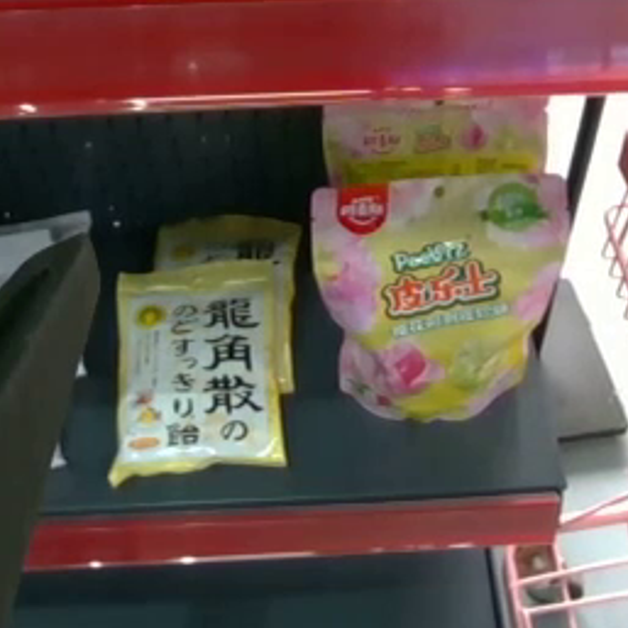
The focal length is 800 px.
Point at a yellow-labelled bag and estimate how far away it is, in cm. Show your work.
Location: (199, 311)
Edges: (120, 376), (271, 368)
Size in the image = sqrt((271 - 120)^2 + (376 - 368)^2) = 151 px
Real size ≈ 12.1 cm
Depth = focal length * real size / size in the image = 800 * 12.1 / 151 = 64.1 cm
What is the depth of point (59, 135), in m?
0.700
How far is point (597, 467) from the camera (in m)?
1.183
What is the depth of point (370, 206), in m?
0.534
